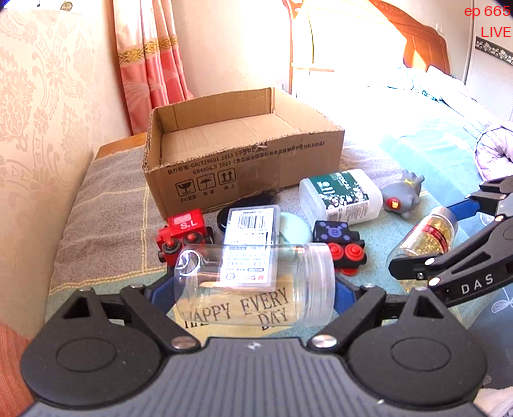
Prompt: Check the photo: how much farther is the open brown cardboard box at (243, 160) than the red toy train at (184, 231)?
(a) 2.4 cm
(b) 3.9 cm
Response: b

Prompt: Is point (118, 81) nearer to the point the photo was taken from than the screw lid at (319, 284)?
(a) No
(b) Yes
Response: a

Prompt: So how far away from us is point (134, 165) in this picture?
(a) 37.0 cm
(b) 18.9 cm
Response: a

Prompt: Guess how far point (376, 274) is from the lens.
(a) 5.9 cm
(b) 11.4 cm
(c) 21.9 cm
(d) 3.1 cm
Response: c

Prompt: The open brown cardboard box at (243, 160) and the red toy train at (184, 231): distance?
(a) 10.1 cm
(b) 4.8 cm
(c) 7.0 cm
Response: a

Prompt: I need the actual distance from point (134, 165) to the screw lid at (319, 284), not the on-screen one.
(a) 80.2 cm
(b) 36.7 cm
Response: b

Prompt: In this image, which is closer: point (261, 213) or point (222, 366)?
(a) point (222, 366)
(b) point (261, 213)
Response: a

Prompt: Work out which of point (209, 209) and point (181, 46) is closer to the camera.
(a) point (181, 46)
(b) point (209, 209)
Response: b

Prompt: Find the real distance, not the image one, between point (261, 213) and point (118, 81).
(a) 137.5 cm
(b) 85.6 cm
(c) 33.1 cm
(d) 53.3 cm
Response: b

